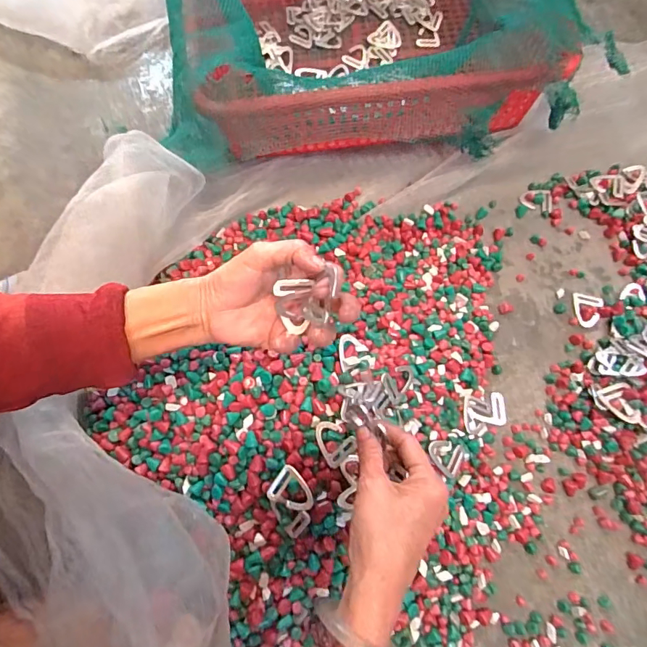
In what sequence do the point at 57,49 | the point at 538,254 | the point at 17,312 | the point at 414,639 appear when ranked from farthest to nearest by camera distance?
the point at 57,49 > the point at 538,254 > the point at 414,639 > the point at 17,312

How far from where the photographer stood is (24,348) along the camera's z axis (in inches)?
12.06

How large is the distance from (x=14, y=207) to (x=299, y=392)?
1.617 ft

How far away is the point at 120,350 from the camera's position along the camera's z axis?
1.089 feet

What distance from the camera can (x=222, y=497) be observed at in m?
0.461

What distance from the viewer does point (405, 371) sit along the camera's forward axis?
1.602ft

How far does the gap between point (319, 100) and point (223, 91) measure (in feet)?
0.362

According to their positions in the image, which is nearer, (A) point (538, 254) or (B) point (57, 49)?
(A) point (538, 254)

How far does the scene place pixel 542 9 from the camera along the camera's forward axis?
1.733ft

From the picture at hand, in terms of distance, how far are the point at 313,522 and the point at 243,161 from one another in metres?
0.478

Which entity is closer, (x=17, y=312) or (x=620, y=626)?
(x=17, y=312)

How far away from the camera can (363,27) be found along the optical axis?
0.696m

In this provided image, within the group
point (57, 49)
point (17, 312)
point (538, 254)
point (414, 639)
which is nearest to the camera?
point (17, 312)

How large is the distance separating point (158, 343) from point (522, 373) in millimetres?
422

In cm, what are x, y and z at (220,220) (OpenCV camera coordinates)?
(-13.4, -13.4, 57.7)

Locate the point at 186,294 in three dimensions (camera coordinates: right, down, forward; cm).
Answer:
(-10.6, -2.3, 34.5)

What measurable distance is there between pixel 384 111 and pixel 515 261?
0.258 metres

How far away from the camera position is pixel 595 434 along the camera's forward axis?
50.2 cm

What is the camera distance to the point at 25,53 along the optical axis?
712mm

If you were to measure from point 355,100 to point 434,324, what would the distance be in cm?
28.5

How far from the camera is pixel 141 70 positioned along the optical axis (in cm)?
68.6

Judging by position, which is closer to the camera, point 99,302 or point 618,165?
point 99,302

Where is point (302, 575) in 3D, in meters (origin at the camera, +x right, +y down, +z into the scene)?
(-0.022, 0.257, 0.454)
